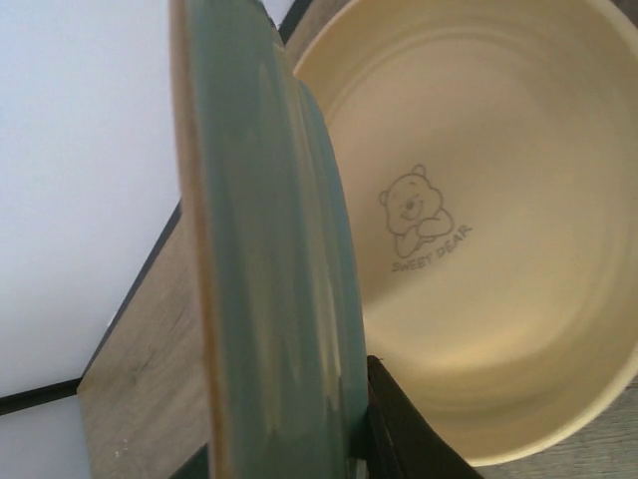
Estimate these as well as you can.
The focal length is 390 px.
the pale yellow plate near [498, 220] camera depth (mm) = 152
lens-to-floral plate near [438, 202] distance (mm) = no floral plate in view
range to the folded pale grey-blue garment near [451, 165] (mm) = folded pale grey-blue garment not found
